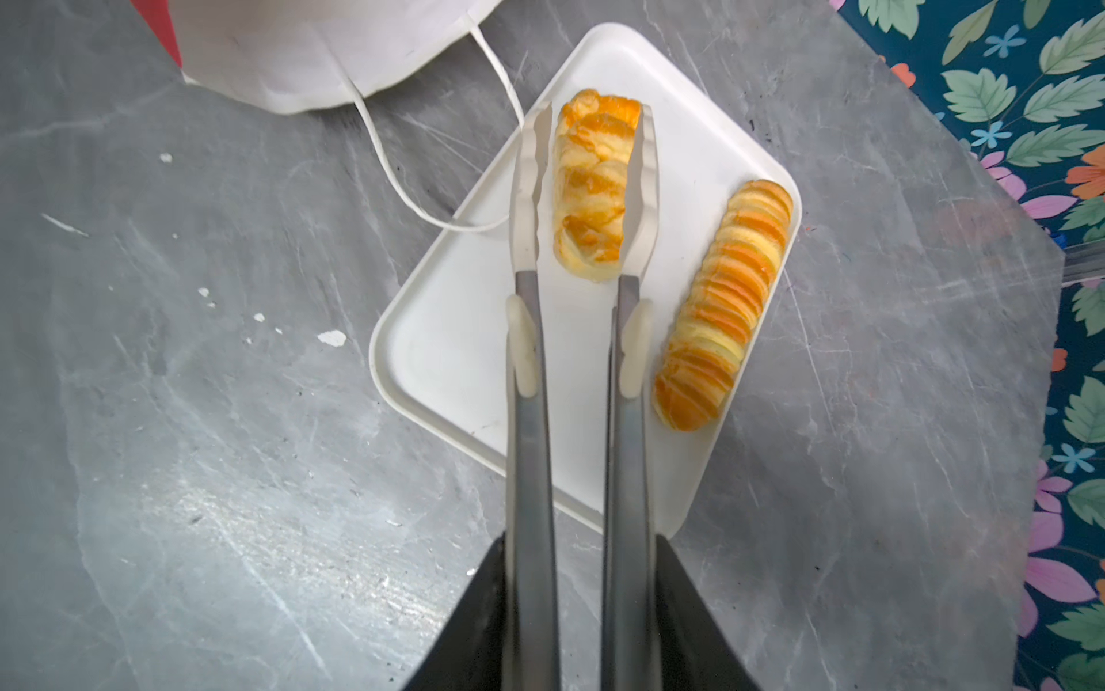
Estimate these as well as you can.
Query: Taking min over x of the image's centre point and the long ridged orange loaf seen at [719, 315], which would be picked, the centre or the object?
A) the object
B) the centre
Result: B) the centre
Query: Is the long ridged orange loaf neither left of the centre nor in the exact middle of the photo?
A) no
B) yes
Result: B) yes
